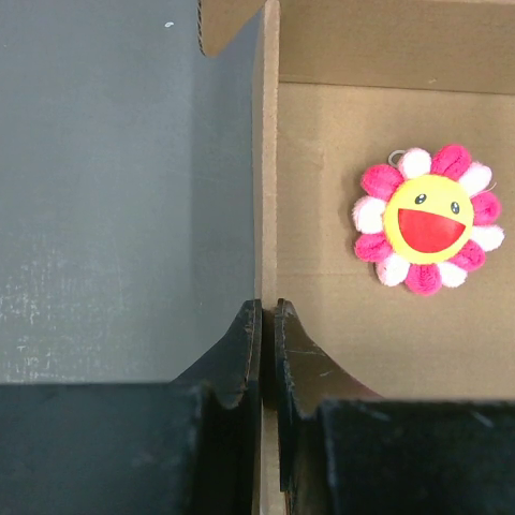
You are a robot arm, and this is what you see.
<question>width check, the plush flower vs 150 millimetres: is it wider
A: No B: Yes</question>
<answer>A</answer>
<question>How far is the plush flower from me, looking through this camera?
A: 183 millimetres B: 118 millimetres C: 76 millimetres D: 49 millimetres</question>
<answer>A</answer>
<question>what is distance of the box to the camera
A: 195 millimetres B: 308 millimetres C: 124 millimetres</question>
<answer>A</answer>
